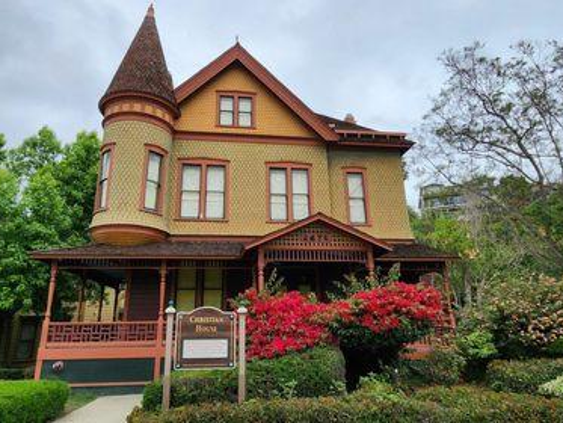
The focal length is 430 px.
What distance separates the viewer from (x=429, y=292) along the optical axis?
10.6 meters

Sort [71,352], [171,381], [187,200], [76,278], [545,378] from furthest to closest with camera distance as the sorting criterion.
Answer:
[76,278] > [187,200] > [71,352] > [545,378] > [171,381]

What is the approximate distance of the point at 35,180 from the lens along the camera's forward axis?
17.8m

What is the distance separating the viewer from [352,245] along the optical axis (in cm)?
1340

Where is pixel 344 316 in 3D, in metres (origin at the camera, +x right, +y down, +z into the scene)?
(1.46, 2.44, 10.05)

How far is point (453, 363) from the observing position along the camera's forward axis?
11.2 m

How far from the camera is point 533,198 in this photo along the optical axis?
2182 centimetres

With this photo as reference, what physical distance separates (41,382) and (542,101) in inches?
900

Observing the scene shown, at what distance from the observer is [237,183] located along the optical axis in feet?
52.0

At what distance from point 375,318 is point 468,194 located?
1621 cm

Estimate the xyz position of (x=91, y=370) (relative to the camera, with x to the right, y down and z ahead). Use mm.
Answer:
(-5449, 4549, 11957)

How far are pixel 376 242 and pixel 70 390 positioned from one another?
941 centimetres

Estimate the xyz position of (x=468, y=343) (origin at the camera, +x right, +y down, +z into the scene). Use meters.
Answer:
(4.85, 3.44, 11.41)

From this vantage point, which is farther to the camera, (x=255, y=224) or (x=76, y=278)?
(x=76, y=278)

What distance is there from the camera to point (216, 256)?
43.5 feet

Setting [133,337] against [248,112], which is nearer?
[133,337]

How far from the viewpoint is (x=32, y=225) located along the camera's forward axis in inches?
647

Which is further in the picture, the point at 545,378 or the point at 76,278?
the point at 76,278

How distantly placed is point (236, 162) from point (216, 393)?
9.87 m

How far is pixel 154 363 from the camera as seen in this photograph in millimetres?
12276

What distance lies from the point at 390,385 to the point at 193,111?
38.9 ft

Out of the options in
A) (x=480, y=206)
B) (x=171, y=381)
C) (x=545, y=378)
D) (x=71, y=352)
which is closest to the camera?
(x=171, y=381)

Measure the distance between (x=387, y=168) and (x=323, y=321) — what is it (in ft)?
29.2
